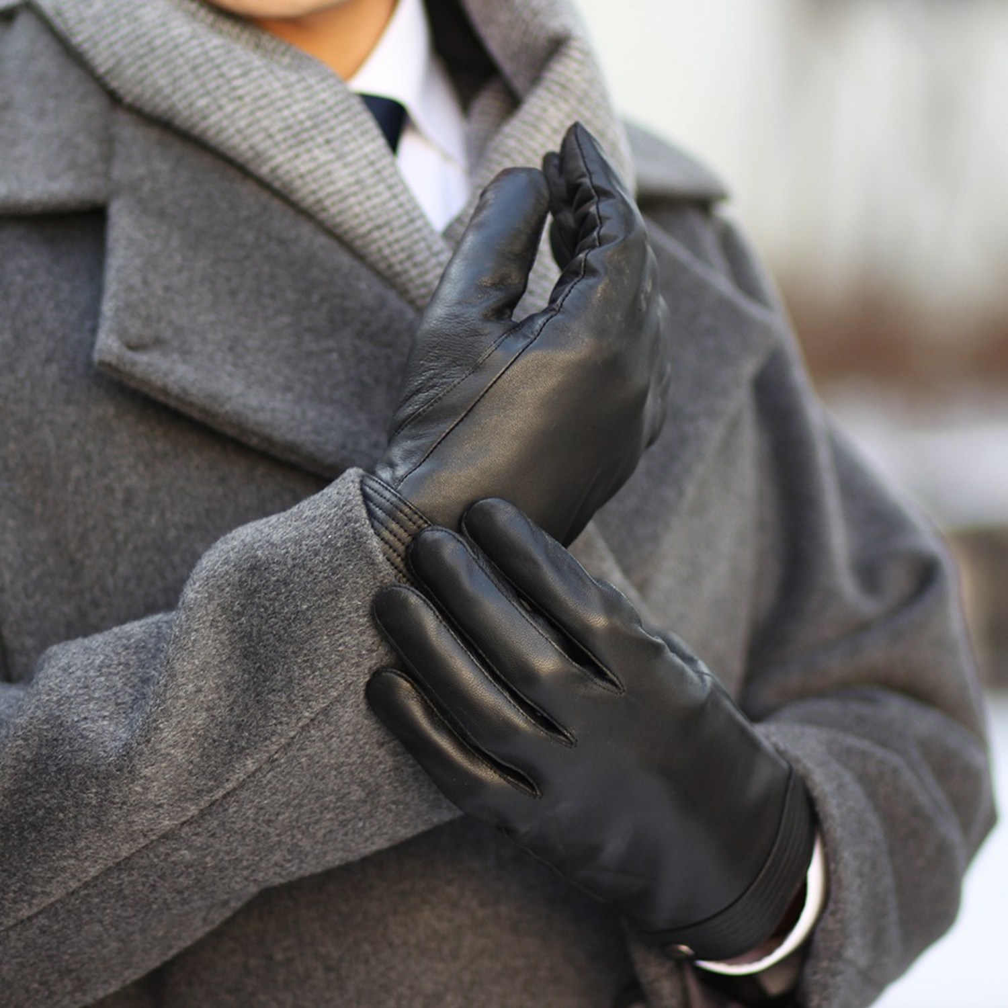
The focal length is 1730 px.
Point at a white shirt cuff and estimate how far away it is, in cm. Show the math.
Location: (795, 931)
Edge pixels: (738, 976), (824, 854)
Apparent size = sqrt((824 - 738)**2 + (976 - 854)**2) = 149 px
Actual size ~ 7.2 cm
Distance = focal length * actual size / apparent size = 1730 * 7.2 / 149 = 83.6 cm
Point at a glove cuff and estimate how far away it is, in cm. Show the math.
Location: (759, 893)
Edge pixels: (703, 957), (814, 814)
Apparent size = sqrt((814 - 703)**2 + (957 - 814)**2) = 181 px
Actual size ~ 8.4 cm
Distance = focal length * actual size / apparent size = 1730 * 8.4 / 181 = 80.3 cm
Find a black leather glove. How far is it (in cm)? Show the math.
Location: (589, 738)
Edge pixels: (411, 564), (782, 915)
Apparent size = sqrt((782 - 411)**2 + (915 - 564)**2) = 511 px
Actual size ~ 21.0 cm
Distance = focal length * actual size / apparent size = 1730 * 21.0 / 511 = 71.1 cm
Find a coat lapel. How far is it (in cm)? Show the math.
Location: (243, 306)
Edge pixels: (113, 127), (379, 451)
Apparent size = sqrt((379 - 113)**2 + (451 - 127)**2) = 419 px
Actual size ~ 19.7 cm
Distance = focal length * actual size / apparent size = 1730 * 19.7 / 419 = 81.3 cm
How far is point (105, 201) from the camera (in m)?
0.823
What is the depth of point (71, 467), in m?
0.784
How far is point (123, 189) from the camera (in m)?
0.819
